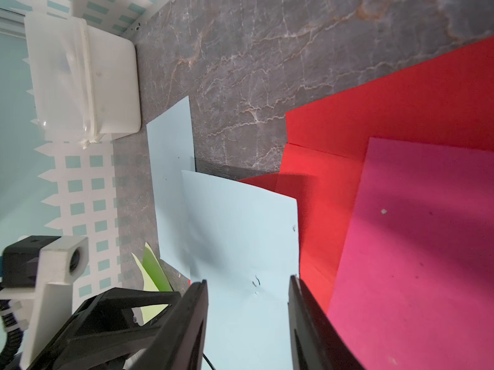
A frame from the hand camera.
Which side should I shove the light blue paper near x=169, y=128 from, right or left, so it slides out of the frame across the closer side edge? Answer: right
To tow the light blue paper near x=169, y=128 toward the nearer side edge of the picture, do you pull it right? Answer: no
